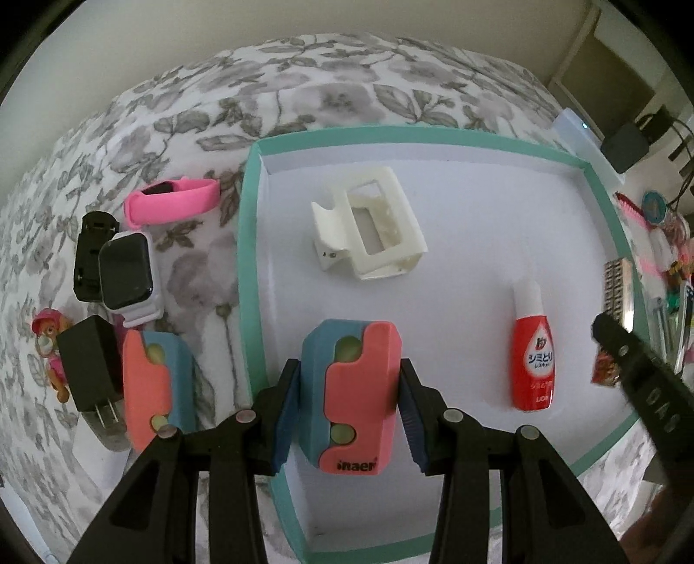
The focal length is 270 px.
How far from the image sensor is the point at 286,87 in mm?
186

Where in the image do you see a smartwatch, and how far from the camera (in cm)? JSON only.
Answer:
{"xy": [126, 269], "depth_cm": 10.0}

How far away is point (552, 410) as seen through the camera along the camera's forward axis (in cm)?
12.5

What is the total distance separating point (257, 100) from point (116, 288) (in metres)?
0.187

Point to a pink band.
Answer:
(174, 204)

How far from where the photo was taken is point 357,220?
0.134 meters

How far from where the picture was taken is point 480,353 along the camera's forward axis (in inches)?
5.25

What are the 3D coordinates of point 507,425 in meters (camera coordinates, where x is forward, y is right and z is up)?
(0.123, 0.095, -0.075)

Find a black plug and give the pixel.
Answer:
(89, 365)

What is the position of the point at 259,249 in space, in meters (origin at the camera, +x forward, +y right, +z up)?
(0.142, -0.048, 0.028)

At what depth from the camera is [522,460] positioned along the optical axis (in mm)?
52

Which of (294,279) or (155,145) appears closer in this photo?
(294,279)

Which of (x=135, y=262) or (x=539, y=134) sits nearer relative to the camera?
(x=135, y=262)

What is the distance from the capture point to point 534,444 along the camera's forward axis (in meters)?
0.056

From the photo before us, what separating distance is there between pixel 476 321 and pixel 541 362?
46 millimetres

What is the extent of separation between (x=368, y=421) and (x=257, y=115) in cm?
22.9

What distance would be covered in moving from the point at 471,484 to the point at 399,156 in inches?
7.03

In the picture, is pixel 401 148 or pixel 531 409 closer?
pixel 531 409

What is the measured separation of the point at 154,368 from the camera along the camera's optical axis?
0.353 feet

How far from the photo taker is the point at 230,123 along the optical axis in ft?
0.566

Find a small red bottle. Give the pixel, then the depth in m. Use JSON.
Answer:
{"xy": [532, 356], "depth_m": 0.116}
